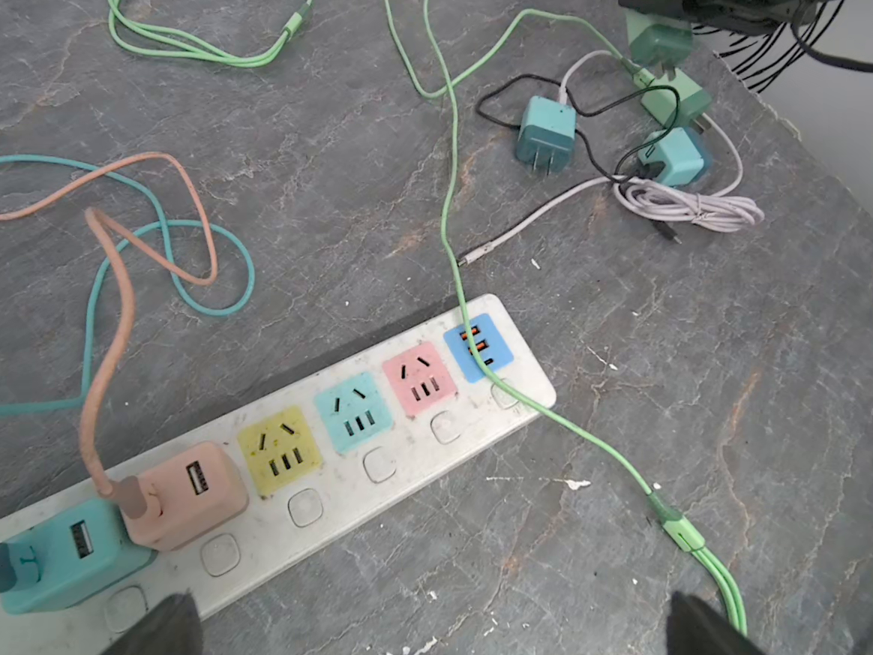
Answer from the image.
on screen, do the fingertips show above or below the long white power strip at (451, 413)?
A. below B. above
A
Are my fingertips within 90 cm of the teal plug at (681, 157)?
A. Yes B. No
A
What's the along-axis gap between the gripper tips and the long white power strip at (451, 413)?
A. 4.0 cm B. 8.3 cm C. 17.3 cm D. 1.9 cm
C
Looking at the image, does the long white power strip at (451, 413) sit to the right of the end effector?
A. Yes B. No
A
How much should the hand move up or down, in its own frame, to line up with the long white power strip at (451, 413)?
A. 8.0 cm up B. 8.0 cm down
B
